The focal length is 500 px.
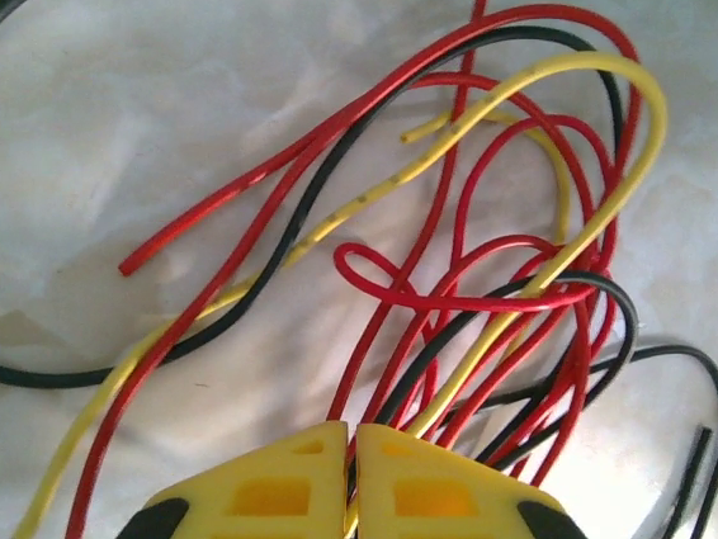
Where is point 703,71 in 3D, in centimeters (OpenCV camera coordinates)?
(12.2, -7.0, 17.6)

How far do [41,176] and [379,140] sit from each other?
0.259 feet

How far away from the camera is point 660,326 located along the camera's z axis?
0.18 meters

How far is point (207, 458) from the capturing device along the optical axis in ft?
0.39

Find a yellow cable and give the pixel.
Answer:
[659,117]

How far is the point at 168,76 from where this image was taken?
0.11 m

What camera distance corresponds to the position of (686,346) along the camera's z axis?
7.12 inches

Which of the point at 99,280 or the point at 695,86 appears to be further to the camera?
the point at 695,86

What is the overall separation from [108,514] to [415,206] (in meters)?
0.11

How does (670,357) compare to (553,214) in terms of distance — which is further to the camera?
(670,357)

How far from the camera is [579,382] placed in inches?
5.69

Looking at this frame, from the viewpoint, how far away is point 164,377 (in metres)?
0.12

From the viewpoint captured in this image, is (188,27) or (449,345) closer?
(188,27)

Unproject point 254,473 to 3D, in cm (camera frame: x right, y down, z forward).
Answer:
(-1.5, 2.9, 7.1)

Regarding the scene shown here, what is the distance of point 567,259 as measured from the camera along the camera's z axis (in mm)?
113

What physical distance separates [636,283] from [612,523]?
0.278 ft

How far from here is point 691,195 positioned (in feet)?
0.59

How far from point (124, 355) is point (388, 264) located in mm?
67
